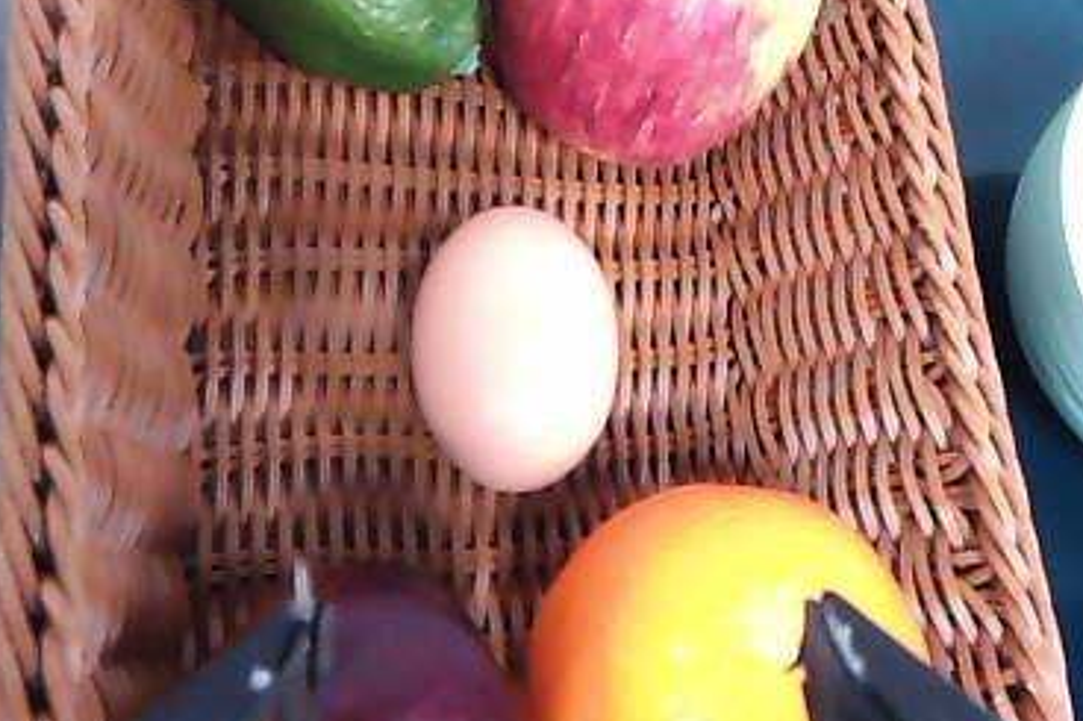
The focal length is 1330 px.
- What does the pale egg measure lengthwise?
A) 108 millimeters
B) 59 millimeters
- B
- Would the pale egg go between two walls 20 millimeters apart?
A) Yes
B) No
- B
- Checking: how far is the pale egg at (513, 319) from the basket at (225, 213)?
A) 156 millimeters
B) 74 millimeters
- B
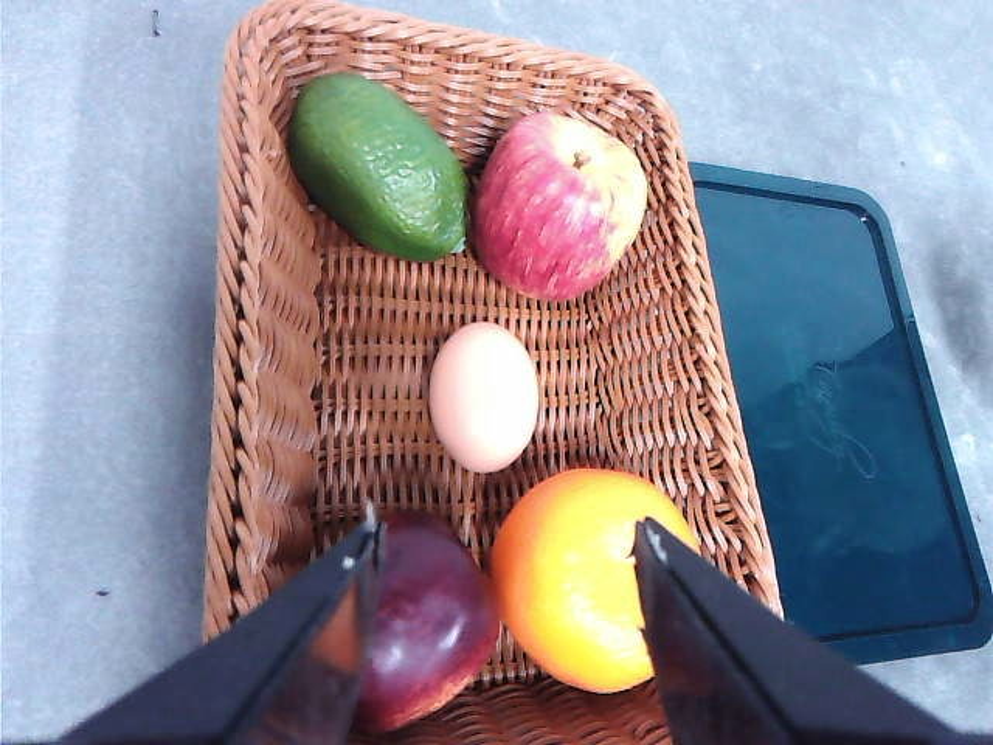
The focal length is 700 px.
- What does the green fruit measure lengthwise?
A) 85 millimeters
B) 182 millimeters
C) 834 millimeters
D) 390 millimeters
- A
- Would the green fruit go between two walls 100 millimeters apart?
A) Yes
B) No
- A
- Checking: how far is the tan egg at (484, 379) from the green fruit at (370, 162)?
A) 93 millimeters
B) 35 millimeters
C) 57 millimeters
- A
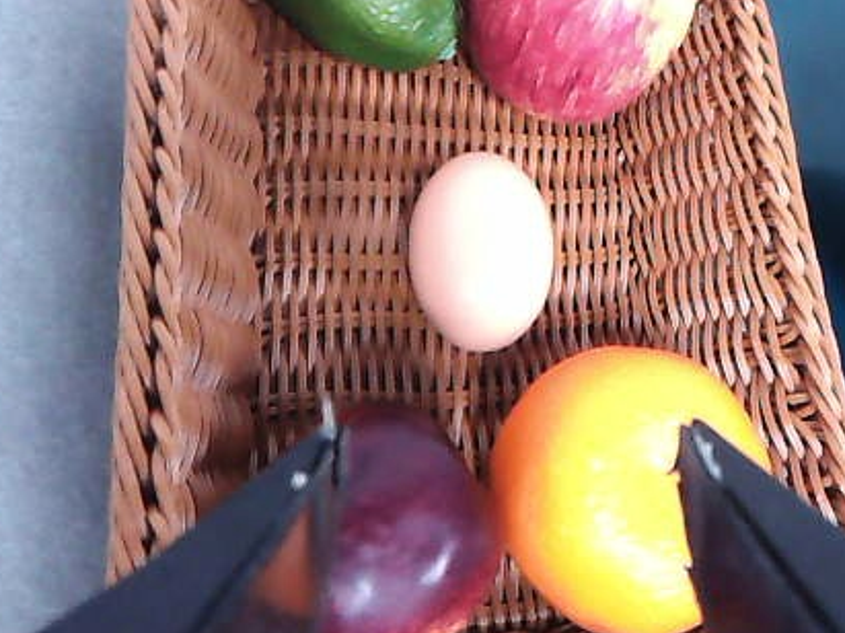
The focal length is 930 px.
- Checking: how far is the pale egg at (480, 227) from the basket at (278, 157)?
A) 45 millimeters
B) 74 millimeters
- B
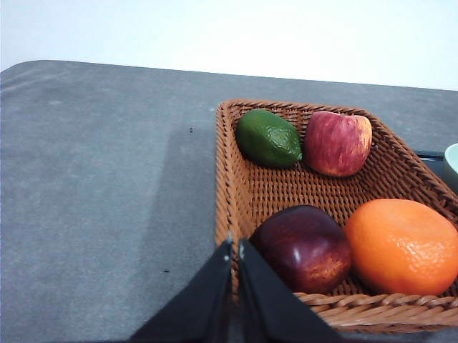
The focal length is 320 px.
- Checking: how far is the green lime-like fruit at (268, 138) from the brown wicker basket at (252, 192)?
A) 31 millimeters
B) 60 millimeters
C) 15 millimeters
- B
